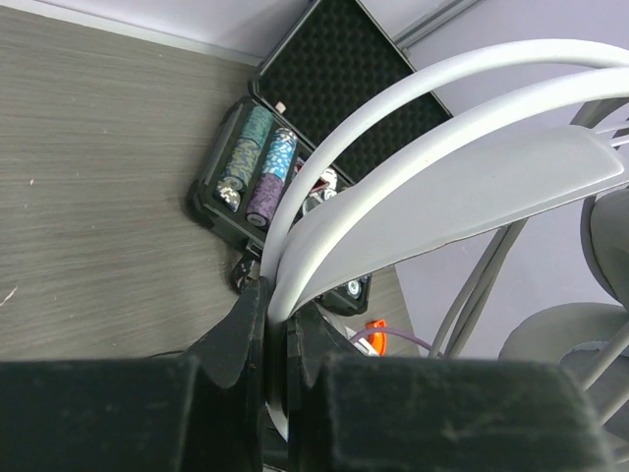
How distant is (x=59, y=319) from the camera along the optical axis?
1.342 feet

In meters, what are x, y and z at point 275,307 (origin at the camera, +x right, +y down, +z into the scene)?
(-0.010, 0.019, 0.110)

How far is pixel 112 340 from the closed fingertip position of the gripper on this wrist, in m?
0.369

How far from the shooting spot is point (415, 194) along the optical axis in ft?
0.388

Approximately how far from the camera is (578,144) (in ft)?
0.389

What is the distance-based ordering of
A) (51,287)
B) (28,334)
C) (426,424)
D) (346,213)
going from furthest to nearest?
(51,287)
(28,334)
(346,213)
(426,424)

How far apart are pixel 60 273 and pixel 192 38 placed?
1.381 feet

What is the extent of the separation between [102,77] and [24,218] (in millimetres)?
215

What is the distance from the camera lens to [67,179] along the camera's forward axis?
1.480 feet

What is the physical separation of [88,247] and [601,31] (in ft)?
2.539

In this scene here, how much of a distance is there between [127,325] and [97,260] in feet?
0.263

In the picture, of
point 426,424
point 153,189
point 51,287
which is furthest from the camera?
point 153,189

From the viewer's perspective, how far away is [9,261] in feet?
1.279

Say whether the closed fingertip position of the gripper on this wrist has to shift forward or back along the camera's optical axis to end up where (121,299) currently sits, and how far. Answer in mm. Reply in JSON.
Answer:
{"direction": "forward", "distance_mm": 312}

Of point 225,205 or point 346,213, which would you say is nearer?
point 346,213

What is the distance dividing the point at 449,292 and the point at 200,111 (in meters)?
0.563

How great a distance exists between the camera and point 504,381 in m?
0.034

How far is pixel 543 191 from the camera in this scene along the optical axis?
0.112m

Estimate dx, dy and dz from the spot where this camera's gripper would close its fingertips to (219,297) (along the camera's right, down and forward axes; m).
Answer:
(-0.113, 0.063, 0.407)

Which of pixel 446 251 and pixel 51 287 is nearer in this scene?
pixel 51 287

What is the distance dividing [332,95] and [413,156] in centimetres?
61.8

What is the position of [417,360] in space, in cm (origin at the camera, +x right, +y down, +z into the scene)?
(0.8, 1.0, 3.4)

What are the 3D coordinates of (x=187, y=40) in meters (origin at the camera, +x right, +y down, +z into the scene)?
(-0.196, -0.300, 0.639)

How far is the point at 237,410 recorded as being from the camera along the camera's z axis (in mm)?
46

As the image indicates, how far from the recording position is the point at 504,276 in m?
0.777

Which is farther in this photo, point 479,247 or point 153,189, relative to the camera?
point 479,247

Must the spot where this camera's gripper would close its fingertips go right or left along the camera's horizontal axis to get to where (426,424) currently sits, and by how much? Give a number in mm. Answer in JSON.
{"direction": "right", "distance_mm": 22}
